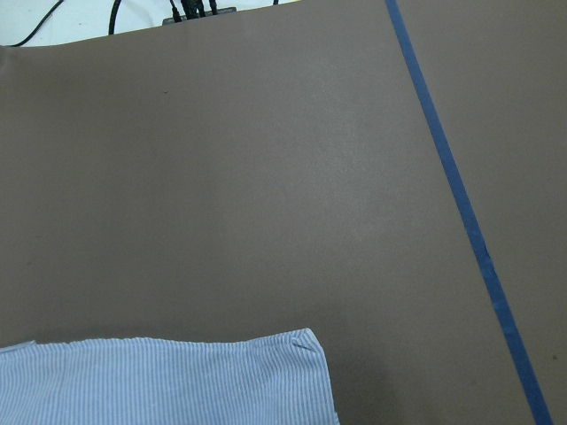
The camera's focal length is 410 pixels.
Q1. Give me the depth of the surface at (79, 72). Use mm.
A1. Roughly 373 mm.

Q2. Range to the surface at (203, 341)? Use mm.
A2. That's 276 mm.

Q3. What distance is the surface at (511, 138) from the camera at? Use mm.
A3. Depth: 320 mm.

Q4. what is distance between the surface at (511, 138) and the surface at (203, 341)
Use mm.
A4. About 277 mm, straight-line.

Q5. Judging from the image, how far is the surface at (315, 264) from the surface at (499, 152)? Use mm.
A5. Looks like 167 mm.

